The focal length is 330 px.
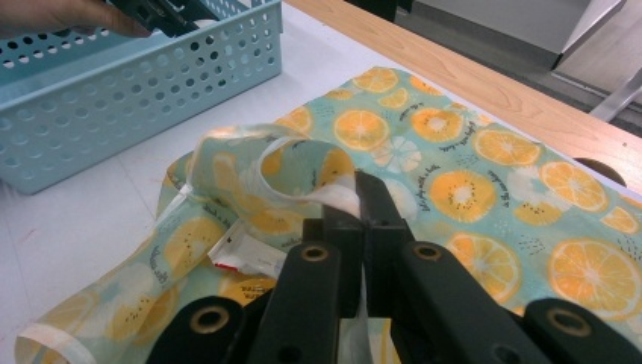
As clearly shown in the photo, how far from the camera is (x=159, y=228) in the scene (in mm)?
205

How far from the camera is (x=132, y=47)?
415mm

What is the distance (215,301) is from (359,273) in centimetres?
3.8

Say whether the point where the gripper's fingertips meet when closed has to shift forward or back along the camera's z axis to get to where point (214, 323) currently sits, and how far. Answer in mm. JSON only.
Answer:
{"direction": "back", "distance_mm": 54}

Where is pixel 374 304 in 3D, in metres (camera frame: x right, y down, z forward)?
(0.014, 0.031, 0.082)

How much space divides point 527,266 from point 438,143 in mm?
121

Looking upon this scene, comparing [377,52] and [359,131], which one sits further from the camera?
[377,52]

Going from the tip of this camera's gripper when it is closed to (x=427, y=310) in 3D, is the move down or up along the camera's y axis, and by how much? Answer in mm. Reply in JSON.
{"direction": "down", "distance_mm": 17}

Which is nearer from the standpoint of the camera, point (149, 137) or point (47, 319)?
point (47, 319)

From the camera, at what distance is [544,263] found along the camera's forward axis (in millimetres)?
219

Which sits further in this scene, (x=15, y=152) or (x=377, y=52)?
(x=377, y=52)

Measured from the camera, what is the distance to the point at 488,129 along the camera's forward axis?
29.2 centimetres

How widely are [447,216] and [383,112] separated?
0.401ft

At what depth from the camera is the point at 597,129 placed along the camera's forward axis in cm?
33.2

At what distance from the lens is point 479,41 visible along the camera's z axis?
156.3cm

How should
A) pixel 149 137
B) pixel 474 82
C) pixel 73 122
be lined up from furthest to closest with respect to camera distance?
pixel 474 82 > pixel 149 137 > pixel 73 122

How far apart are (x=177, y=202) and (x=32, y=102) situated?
132mm

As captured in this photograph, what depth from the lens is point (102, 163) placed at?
0.30m

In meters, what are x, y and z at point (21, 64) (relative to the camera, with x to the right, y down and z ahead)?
(-0.338, -0.132, 0.371)

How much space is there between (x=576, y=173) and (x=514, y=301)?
125 millimetres

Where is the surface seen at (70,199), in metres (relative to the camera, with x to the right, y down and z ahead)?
(-0.210, 0.015, 0.274)

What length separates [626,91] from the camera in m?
1.25

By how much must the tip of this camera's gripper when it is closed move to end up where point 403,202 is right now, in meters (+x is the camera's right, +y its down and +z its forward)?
(0.056, 0.010, 0.145)

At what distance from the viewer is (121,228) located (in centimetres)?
25.5

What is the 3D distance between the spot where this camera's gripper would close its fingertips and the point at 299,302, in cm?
5.7

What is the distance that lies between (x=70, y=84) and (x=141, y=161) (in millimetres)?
82

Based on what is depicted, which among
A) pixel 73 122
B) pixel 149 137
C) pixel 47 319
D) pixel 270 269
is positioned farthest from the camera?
pixel 149 137
